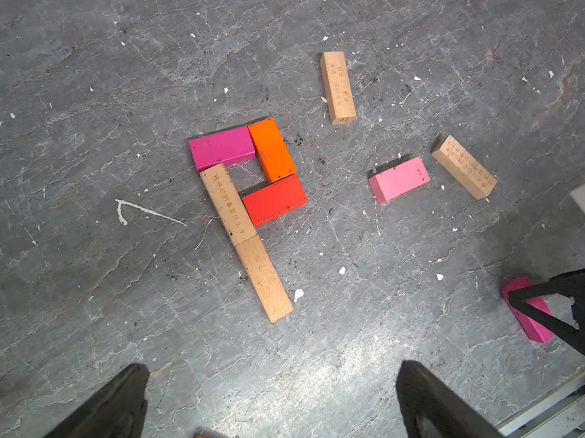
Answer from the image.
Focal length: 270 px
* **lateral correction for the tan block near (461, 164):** right
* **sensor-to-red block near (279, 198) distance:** 27 cm
